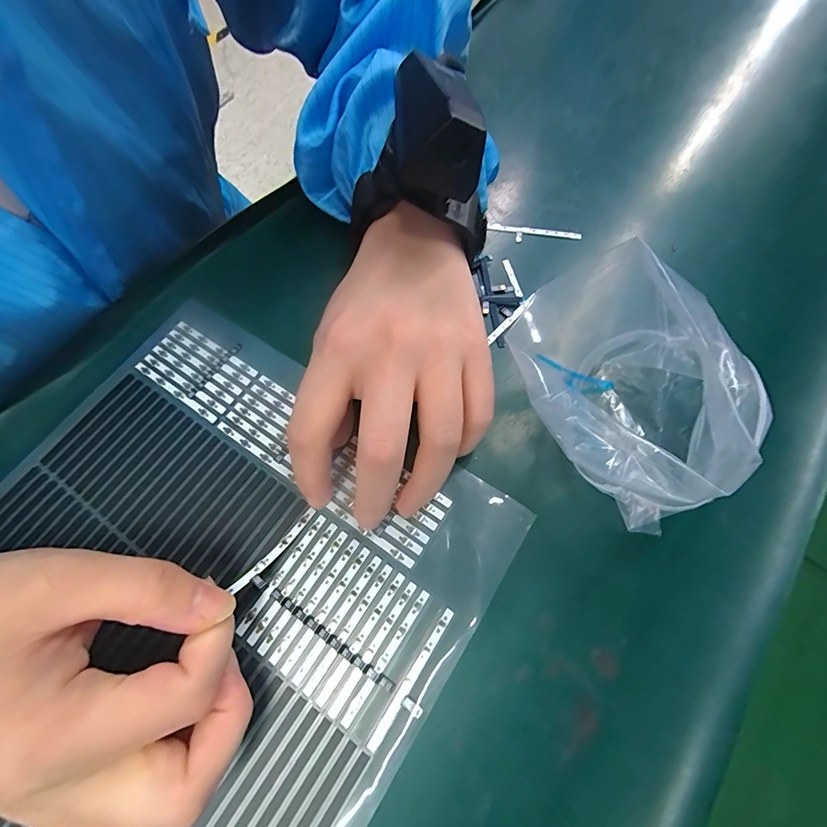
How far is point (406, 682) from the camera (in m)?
0.16
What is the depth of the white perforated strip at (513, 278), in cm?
24.1
